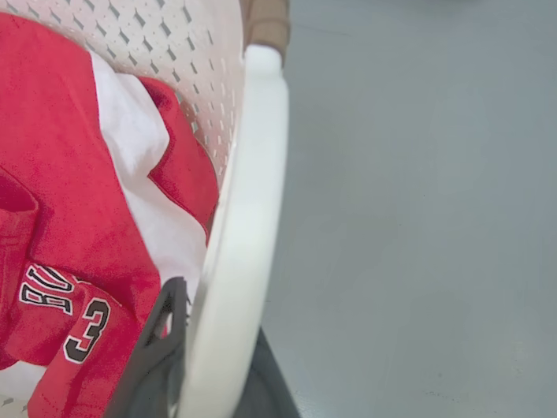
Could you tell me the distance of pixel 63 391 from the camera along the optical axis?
15.2cm

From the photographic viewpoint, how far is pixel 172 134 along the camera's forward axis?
17.5 cm

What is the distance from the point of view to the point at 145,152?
16.4 centimetres

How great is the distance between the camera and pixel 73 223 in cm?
15.1

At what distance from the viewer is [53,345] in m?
0.155

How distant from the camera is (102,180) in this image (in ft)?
0.498

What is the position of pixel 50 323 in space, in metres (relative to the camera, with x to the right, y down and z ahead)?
(-0.099, 0.051, 0.153)

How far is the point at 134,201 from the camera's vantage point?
156 millimetres

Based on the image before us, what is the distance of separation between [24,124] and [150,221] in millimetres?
70

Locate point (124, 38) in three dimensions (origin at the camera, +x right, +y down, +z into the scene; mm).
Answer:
(-65, -73, 156)

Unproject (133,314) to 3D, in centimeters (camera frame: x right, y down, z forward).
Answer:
(-6.6, 4.9, 16.9)

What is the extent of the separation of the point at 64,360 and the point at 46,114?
0.107 metres

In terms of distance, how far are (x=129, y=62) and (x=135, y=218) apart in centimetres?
7.1

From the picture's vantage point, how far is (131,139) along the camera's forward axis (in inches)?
6.28

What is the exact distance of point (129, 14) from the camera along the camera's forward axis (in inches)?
5.73

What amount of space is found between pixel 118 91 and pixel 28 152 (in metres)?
0.047

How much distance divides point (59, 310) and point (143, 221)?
5.5 cm

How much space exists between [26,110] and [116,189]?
2.16 inches
